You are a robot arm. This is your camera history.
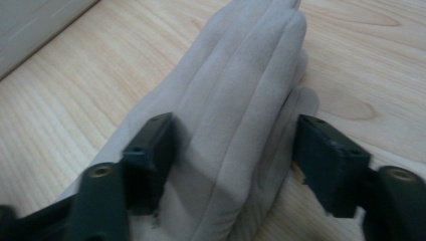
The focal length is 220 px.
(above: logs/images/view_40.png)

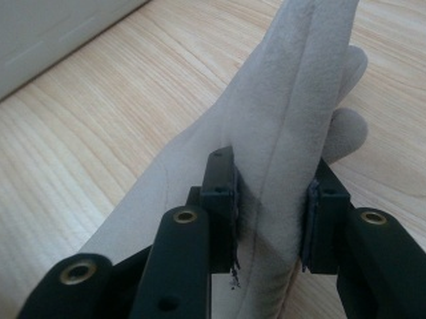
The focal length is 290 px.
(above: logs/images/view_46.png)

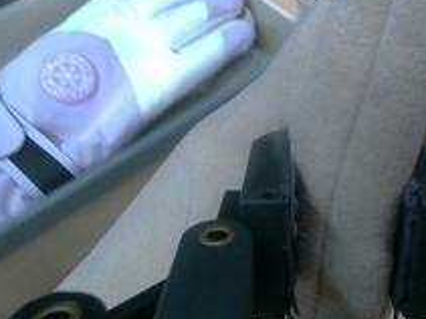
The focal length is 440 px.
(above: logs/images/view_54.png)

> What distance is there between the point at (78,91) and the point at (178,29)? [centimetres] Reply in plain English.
Best guess: 7.1 centimeters.
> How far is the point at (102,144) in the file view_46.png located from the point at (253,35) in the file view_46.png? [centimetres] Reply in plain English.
That's roughly 12.8 centimeters.
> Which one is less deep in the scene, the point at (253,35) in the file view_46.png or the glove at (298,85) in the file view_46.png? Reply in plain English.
The glove at (298,85) in the file view_46.png sits closer.
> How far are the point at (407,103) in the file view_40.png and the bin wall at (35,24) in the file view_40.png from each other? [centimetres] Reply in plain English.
approx 27.4 centimeters
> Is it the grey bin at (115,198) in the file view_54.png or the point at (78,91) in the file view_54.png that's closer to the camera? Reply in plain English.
Going with the grey bin at (115,198) in the file view_54.png.
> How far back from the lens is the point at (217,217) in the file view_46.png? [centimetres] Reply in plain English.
Approximately 7.7 centimeters.
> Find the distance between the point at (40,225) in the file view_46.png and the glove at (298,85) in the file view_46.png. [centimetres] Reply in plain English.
That's roughly 15.6 centimeters.
